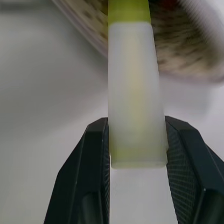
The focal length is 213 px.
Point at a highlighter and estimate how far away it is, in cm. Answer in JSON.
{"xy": [133, 83], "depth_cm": 9.4}
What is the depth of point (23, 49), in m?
0.157
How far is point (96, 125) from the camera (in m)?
0.082
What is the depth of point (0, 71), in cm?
14.9
